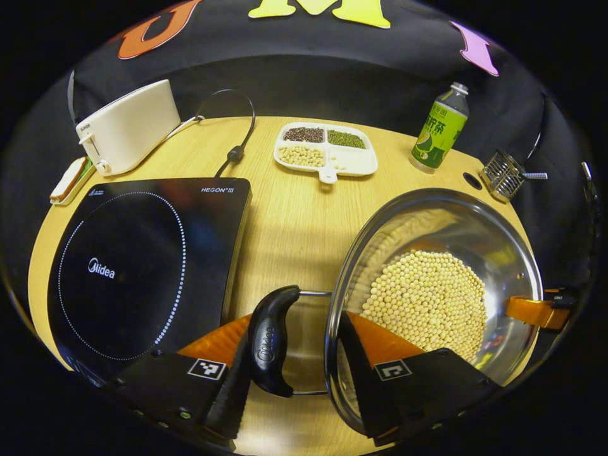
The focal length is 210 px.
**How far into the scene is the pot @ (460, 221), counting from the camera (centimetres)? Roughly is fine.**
18 centimetres

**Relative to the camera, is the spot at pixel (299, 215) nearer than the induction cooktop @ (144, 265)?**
No

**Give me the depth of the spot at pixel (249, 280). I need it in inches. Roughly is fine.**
7 inches

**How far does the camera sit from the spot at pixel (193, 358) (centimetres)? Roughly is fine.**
6 centimetres

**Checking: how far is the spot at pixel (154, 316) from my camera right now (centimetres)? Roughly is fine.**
10 centimetres

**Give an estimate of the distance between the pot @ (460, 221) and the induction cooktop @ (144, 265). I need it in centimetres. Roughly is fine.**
32 centimetres

